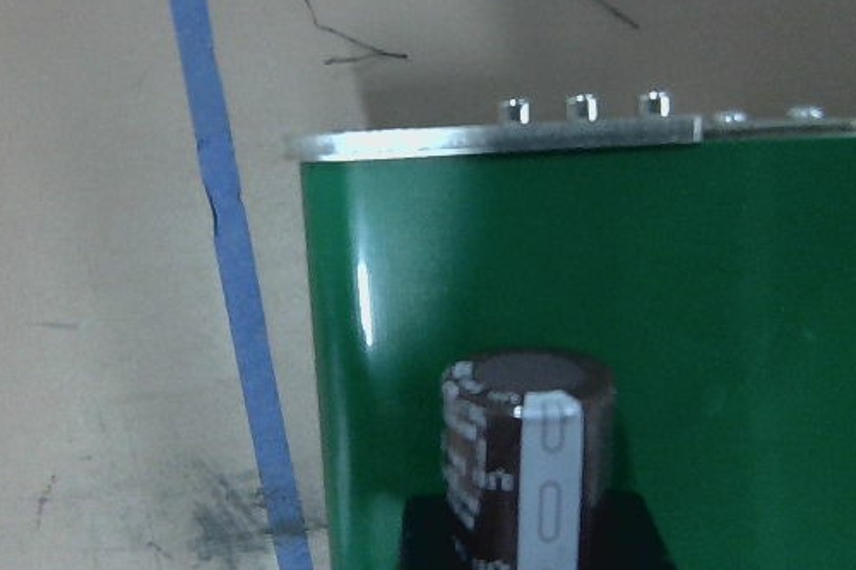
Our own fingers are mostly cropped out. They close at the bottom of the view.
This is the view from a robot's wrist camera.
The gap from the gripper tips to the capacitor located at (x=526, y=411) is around 0.041 m.
